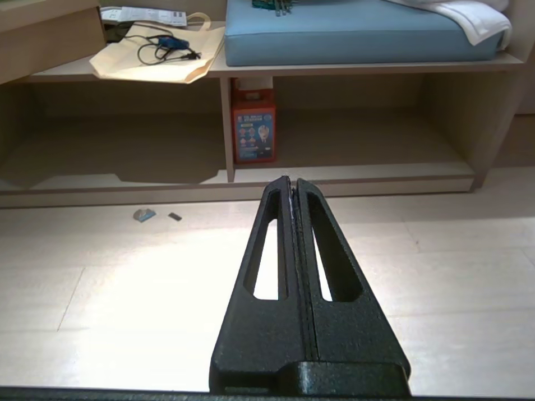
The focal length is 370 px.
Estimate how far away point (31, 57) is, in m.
0.861
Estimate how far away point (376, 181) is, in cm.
113.5
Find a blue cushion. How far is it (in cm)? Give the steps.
Pixel: (334, 31)
Endpoints: (225, 33), (464, 33)
Span in the image = 464 - 225 = 239 px
Actual span: about 58.8 cm
Depth = focal length * actual span / span in the image = 370 * 58.8 / 239 = 91.0 cm
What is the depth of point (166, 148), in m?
1.244
